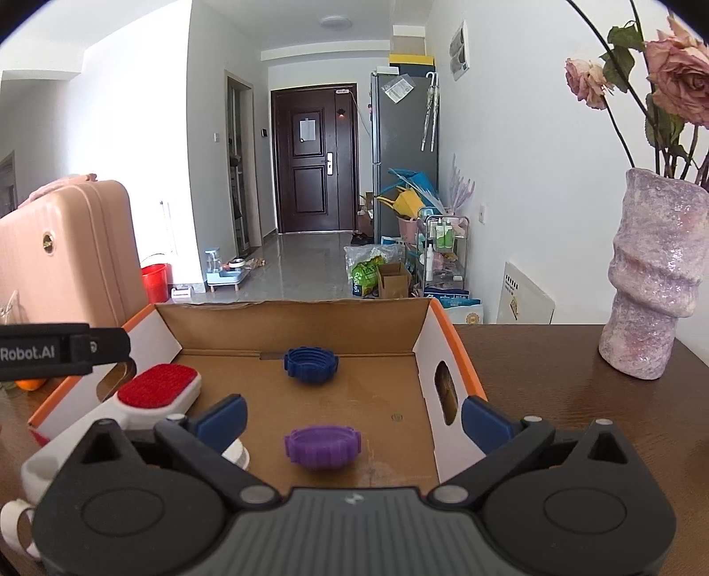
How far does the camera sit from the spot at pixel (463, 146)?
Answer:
1.76 m.
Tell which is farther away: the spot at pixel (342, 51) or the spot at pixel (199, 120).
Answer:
The spot at pixel (342, 51).
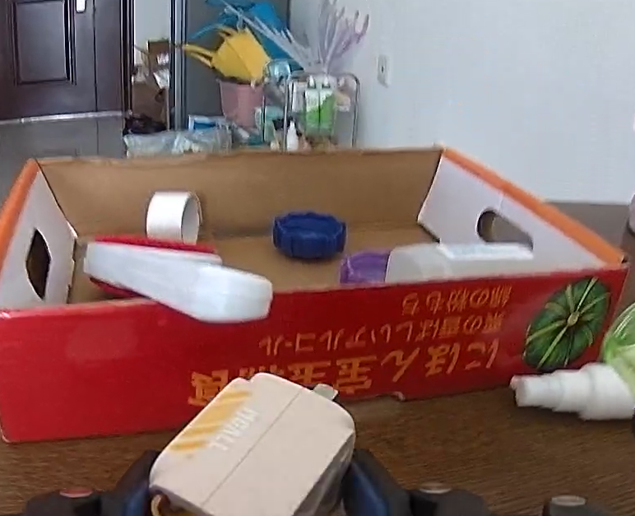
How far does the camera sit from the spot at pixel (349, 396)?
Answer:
0.29 m.
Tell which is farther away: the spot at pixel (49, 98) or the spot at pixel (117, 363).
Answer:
The spot at pixel (49, 98).
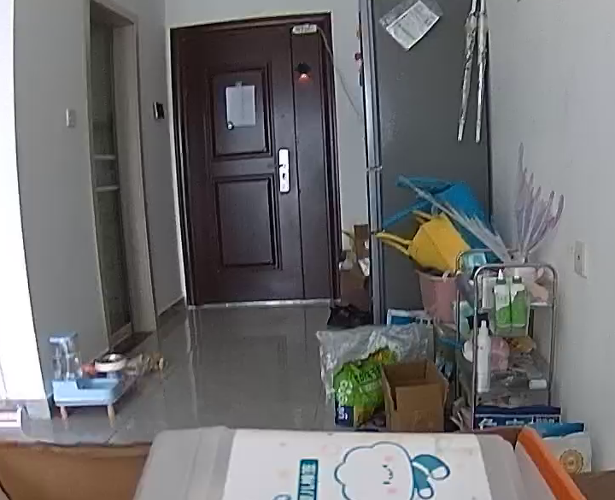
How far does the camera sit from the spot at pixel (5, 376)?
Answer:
2.61 m.
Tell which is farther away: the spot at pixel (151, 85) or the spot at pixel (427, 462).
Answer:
The spot at pixel (151, 85).
